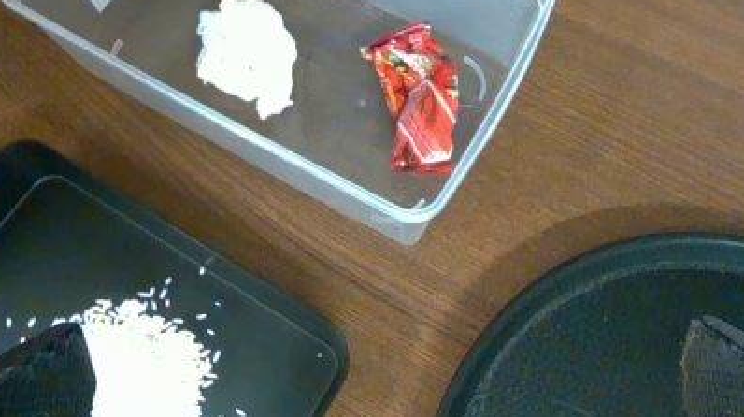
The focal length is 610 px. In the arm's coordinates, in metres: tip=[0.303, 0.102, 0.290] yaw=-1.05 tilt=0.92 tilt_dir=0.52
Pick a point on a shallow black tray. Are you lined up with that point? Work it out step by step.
Shallow black tray: pixel (40, 242)
Where the gripper would land if lowered vertically: (392, 415)
Offset right in the picture ≈ -0.234 m
Offset up in the picture ≈ 0.102 m
Picture right, in the arm's axes = (cos(yaw), sin(yaw)) = (cos(-1.05), sin(-1.05)) = (0.498, -0.867)
Picture up, in the arm's axes = (-sin(yaw), cos(yaw)) = (0.867, 0.498)
Move = offset right * picture right + offset up * picture up = -0.234 * (0.498, -0.867) + 0.102 * (0.867, 0.498) = (-0.028, 0.254) m
New position = tip + move = (0.303, 0.102) + (-0.028, 0.254) = (0.275, 0.356) m
Length of the move = sqrt((-0.028)^2 + 0.254^2) = 0.256 m
Lined up (within 0.02 m)? 0.256 >= 0.02, so no
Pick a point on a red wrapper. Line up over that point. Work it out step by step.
Red wrapper: pixel (414, 64)
Where the gripper would land if lowered vertically: (392, 415)
Offset right in the picture ≈ 0.015 m
Offset up in the picture ≈ 0.224 m
Picture right, in the arm's axes = (cos(yaw), sin(yaw)) = (cos(-1.05), sin(-1.05)) = (0.498, -0.867)
Picture up, in the arm's axes = (-sin(yaw), cos(yaw)) = (0.867, 0.498)
Move = offset right * picture right + offset up * picture up = 0.015 * (0.498, -0.867) + 0.224 * (0.867, 0.498) = (0.202, 0.099) m
New position = tip + move = (0.303, 0.102) + (0.202, 0.099) = (0.505, 0.201) m
Length of the move = sqrt(0.202^2 + 0.099^2) = 0.225 m
Lined up before the move (within 0.02 m)? 0.225 >= 0.02, so no
